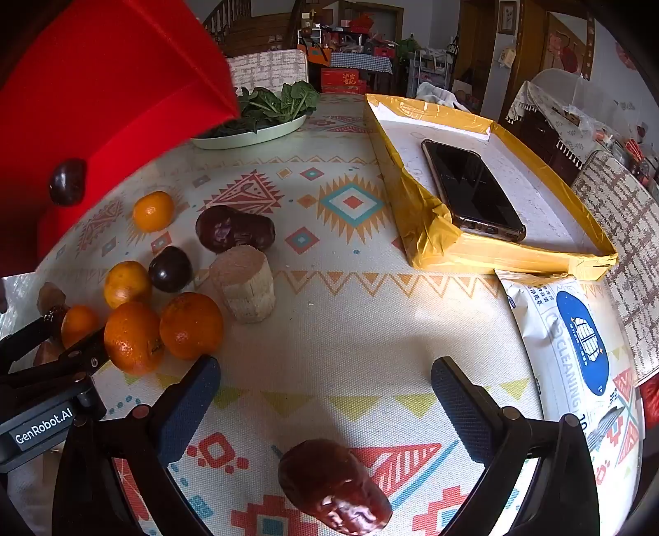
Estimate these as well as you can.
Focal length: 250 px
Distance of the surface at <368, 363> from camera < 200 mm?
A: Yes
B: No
A: Yes

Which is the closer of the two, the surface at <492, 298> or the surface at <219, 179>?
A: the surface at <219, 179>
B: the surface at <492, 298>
B: the surface at <492, 298>

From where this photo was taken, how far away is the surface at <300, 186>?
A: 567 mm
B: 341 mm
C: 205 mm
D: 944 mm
C: 205 mm

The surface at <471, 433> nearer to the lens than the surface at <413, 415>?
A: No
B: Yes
B: Yes

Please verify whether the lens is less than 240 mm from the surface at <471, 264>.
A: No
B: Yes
B: Yes

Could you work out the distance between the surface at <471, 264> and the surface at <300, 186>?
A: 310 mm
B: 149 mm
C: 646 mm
B: 149 mm

